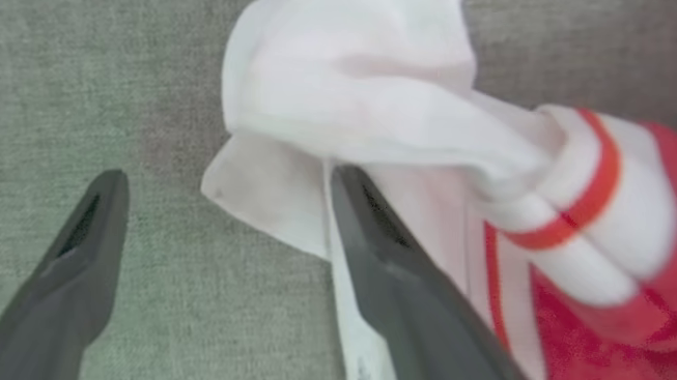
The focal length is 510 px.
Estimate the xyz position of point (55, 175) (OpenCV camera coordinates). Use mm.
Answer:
(-66, -2, 110)

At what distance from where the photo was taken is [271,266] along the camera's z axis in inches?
4.96

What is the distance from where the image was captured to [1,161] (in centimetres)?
10.7

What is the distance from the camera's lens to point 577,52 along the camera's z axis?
123mm

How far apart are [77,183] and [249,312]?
5.2 cm

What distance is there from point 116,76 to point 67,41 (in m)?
0.014

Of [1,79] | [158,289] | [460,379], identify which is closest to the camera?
[460,379]

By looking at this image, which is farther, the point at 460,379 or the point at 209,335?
the point at 209,335

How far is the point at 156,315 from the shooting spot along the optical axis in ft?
0.410

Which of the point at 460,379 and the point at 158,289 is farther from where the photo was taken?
the point at 158,289

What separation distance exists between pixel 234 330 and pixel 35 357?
0.070m

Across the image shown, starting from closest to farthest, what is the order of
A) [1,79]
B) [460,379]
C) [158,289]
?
1. [460,379]
2. [1,79]
3. [158,289]

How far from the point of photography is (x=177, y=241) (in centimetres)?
12.0

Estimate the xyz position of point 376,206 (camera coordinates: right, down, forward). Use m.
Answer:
(0.006, 0.003, 0.091)

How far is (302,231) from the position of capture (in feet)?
0.391

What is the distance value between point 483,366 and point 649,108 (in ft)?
0.299

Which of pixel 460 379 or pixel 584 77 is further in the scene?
pixel 584 77

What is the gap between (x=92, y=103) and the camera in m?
0.107

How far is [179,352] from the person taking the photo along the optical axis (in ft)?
0.424

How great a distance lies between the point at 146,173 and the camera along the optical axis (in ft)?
0.374

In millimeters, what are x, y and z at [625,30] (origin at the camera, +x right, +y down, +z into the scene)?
(65, -37, 124)

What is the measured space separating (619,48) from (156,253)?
11.7 centimetres

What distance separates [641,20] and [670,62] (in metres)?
0.012
